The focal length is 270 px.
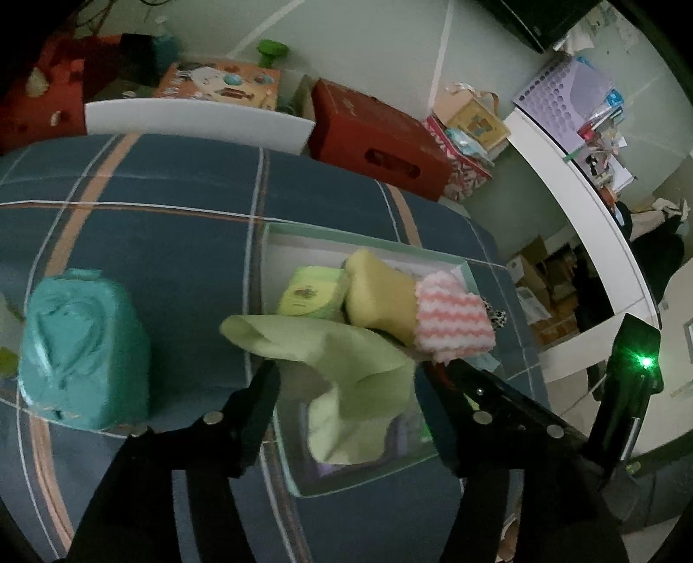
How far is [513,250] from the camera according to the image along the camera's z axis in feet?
4.935

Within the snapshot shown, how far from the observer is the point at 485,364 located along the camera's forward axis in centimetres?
26.5

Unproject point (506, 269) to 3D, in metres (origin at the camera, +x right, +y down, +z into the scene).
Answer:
(0.364, -0.065, 0.519)

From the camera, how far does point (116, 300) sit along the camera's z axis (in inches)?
3.97

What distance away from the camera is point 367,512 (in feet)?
0.602

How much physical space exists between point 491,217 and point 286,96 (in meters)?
1.110

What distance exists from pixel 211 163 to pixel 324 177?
0.542ft

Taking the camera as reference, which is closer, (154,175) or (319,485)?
(319,485)

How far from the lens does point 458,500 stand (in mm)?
224

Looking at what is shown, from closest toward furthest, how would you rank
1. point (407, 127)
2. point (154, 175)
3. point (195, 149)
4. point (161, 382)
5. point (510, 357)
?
point (161, 382) < point (154, 175) < point (195, 149) < point (510, 357) < point (407, 127)

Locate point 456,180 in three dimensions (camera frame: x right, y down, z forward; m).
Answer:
(0.323, -0.340, 0.671)

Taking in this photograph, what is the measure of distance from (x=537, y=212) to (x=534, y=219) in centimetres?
6.9

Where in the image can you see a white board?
(195,124)

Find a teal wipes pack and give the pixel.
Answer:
(82, 351)

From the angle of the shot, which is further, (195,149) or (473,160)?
(473,160)

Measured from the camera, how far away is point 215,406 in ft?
0.578

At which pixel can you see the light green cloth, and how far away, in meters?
[347, 373], 0.157 meters

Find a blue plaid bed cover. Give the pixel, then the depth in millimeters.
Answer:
[173, 208], 227 millimeters

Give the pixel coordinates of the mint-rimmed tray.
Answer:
[368, 245]

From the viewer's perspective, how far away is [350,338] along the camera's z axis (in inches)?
6.49

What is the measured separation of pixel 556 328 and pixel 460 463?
6.251ft

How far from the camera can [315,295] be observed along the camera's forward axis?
20.8 cm
